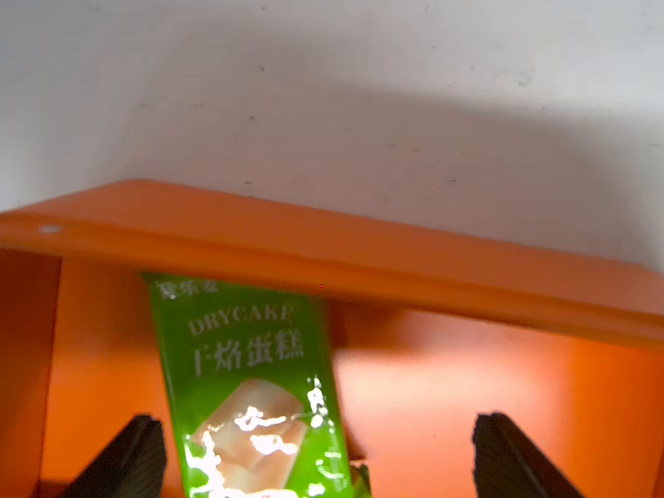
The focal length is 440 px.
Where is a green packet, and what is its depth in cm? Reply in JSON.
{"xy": [244, 340], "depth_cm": 11.2}
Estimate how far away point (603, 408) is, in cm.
13.0
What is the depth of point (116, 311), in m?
0.126
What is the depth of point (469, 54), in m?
0.120
